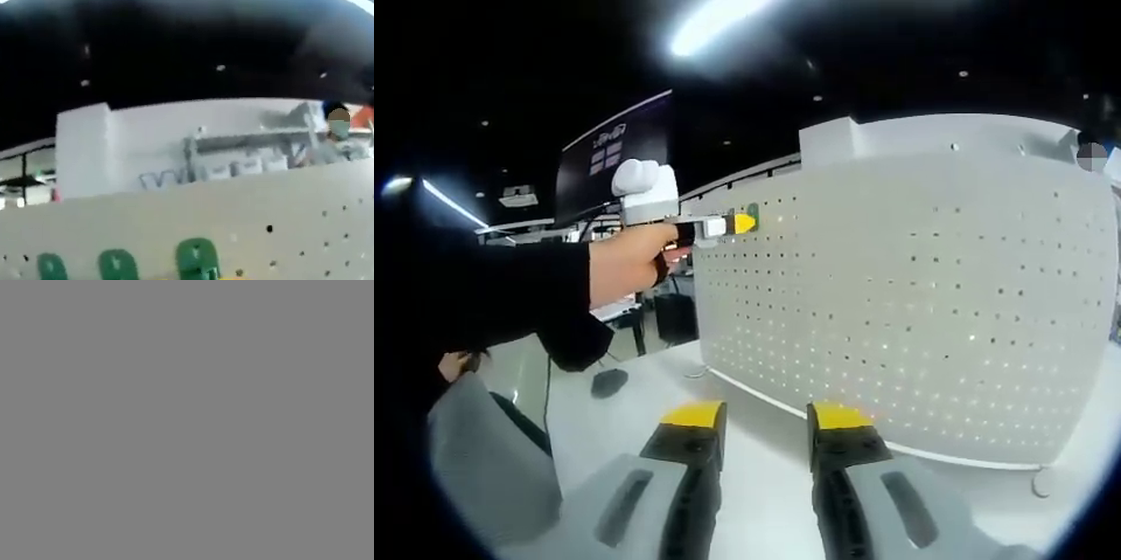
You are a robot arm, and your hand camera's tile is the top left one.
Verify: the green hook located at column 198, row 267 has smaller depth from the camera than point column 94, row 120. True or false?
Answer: true
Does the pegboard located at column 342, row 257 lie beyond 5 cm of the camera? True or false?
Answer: true
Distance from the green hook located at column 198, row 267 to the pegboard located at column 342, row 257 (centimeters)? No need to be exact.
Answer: about 13 cm
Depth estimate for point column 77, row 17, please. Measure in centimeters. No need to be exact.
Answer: about 155 cm
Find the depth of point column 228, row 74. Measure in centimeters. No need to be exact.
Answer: about 252 cm
